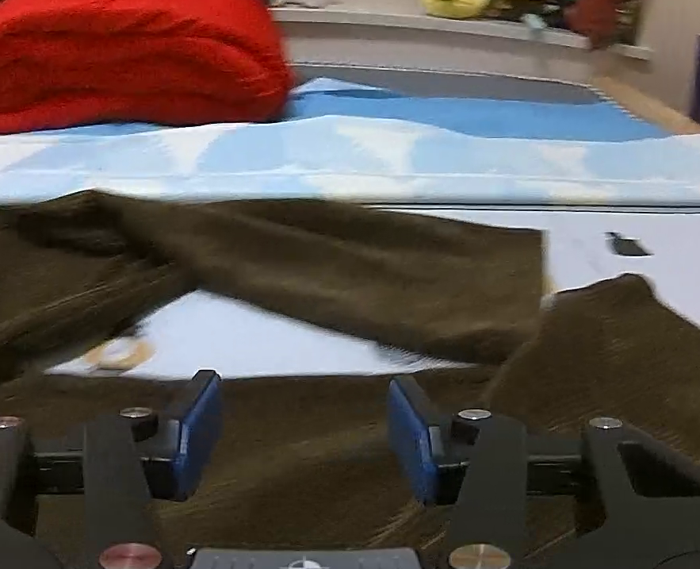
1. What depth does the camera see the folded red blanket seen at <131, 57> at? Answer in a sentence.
I'd estimate 811 millimeters.
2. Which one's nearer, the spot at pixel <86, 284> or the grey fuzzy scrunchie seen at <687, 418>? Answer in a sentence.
I don't see a grey fuzzy scrunchie.
